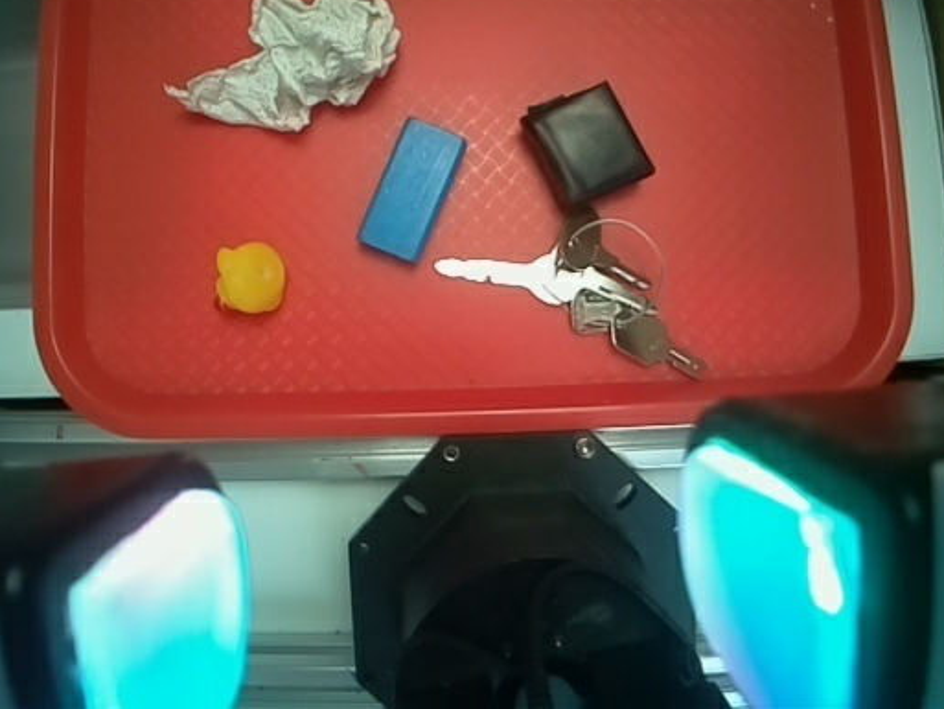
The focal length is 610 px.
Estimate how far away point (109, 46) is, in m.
0.310
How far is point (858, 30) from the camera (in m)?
0.309
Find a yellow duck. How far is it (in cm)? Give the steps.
Pixel: (251, 286)
Endpoints: (250, 244), (250, 312)
Size in the image = 312 - 244 = 68 px
True size ≈ 3.3 cm
Depth = focal length * true size / size in the image = 610 * 3.3 / 68 = 29.6 cm
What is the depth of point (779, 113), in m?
0.315
